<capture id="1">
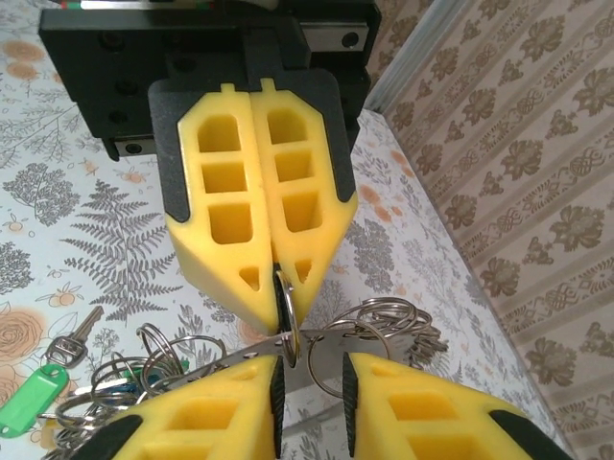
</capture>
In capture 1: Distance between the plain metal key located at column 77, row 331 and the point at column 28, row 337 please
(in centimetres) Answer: Approximately 3.1 cm.
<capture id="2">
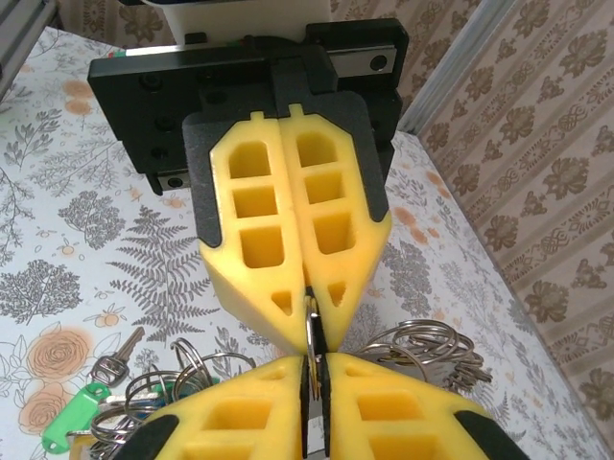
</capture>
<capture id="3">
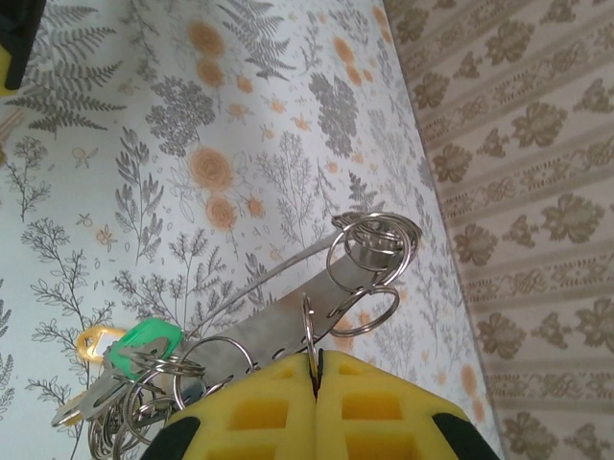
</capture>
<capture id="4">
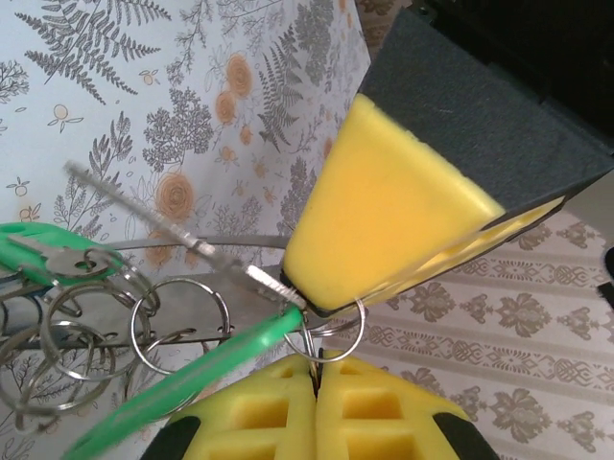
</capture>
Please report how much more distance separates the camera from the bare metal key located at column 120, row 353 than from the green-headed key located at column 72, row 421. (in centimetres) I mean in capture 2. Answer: Approximately 4.3 cm.
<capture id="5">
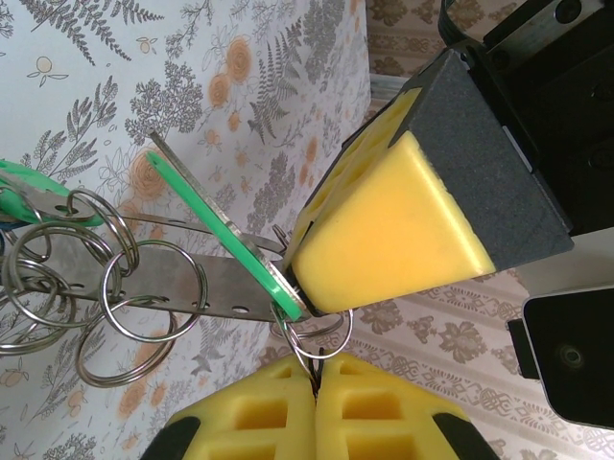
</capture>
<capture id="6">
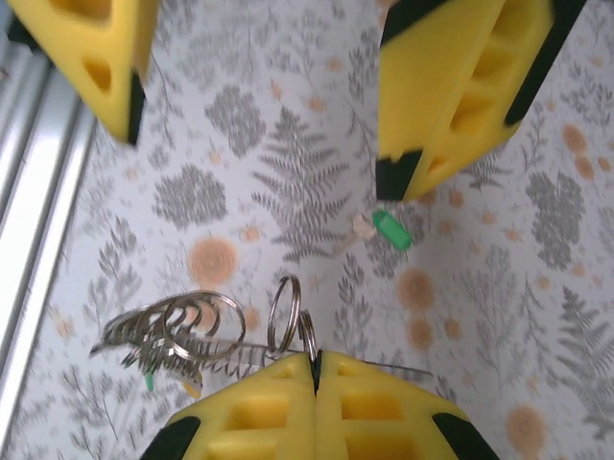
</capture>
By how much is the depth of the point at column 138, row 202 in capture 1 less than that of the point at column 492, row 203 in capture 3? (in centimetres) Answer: 18.6 cm.
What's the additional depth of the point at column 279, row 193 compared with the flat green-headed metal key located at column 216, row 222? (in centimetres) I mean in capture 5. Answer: Approximately 44.4 cm.
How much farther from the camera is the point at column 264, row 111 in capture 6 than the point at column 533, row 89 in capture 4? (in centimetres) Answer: 28.3 cm.
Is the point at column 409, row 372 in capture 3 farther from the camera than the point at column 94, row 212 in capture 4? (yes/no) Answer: Yes.
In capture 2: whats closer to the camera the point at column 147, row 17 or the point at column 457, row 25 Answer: The point at column 147, row 17.
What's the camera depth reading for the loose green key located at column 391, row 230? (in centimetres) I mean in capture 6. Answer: Approximately 37.0 cm.
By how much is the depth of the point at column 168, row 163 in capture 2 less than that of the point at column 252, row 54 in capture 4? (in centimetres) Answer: 25.2 cm.
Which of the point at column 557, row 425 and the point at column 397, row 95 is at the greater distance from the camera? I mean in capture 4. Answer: The point at column 557, row 425.
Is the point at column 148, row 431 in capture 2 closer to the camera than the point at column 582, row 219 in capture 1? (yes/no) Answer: Yes.
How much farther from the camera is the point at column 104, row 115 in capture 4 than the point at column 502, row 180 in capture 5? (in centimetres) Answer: 15.8 cm.
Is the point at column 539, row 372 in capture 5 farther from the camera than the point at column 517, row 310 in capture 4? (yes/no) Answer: No.
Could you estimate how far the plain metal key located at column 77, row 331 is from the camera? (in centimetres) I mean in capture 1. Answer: Approximately 28.9 cm.
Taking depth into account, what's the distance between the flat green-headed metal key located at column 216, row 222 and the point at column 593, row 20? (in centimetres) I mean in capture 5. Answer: Approximately 10.5 cm.
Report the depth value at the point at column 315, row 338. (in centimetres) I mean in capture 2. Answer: Approximately 9.1 cm.
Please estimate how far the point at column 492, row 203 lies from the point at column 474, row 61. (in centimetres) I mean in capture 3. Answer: Approximately 23.6 cm.
